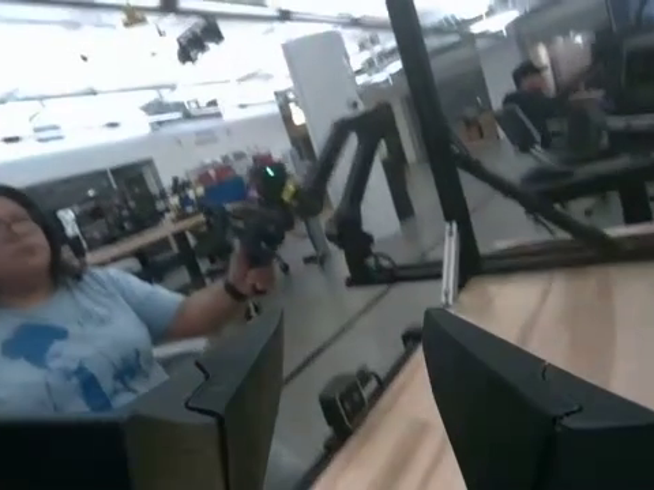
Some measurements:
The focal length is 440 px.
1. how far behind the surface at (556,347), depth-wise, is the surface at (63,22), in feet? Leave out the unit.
11.1
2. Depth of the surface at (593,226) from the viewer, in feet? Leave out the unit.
2.3
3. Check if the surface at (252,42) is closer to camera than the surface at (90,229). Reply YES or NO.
NO
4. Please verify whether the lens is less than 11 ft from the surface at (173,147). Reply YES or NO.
NO
